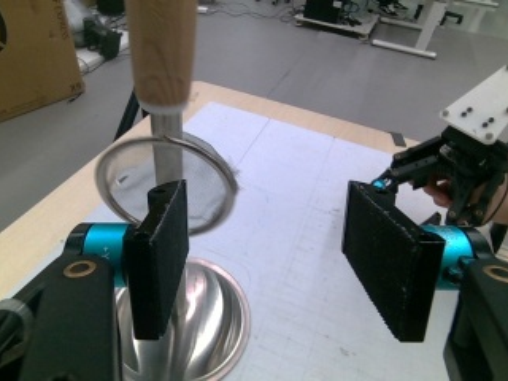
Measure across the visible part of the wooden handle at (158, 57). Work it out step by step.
True span ~ 3.0 cm
Edge pixels: (132, 57), (192, 57)
Span in the image = 192 - 132 = 60 px
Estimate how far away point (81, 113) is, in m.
1.769
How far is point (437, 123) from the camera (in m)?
2.027
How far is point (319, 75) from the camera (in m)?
2.390
